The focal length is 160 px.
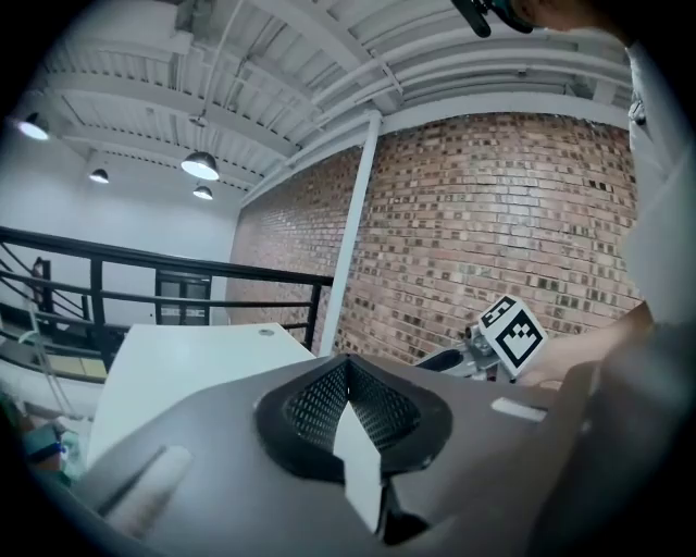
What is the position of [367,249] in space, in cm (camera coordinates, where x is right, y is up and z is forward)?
(15.6, 19.8, 126.6)

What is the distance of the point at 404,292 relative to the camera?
3.379 ft

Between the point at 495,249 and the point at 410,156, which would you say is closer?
the point at 495,249

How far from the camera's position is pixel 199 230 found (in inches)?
157.81

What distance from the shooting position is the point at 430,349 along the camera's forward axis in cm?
87.2

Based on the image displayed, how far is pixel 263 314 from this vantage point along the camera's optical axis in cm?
243.1

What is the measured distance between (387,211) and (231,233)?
5.599 m

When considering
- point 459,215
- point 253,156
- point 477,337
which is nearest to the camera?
point 477,337

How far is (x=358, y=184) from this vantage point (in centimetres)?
116.1

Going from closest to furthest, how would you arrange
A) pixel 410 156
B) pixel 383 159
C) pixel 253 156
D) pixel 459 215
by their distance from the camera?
1. pixel 459 215
2. pixel 410 156
3. pixel 383 159
4. pixel 253 156

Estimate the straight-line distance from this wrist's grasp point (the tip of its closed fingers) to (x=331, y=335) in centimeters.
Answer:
116.6

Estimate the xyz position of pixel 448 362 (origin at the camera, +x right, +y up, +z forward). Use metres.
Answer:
(0.157, -0.137, 0.213)

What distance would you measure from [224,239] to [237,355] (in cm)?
578.0

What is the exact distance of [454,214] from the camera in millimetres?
860

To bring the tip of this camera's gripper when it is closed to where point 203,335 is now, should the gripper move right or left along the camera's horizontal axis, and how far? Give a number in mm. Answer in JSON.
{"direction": "left", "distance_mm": 527}

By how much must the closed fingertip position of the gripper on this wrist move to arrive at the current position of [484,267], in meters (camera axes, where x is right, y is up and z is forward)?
(0.731, 0.095, 0.622)

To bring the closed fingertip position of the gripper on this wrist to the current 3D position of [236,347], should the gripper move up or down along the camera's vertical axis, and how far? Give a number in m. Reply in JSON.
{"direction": "down", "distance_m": 0.196}

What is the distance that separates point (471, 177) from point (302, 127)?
2.471m

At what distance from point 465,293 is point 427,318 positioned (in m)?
0.263

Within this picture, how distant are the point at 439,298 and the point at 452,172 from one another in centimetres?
82.5

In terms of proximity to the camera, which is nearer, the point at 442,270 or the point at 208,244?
the point at 442,270

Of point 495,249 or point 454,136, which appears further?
point 454,136

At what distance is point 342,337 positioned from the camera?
4.328ft

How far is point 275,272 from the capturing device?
103.3cm

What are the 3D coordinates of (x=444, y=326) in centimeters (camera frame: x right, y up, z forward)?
(55.8, -30.0, 84.0)

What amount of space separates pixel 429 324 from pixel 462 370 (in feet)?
2.694

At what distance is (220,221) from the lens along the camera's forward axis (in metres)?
4.410
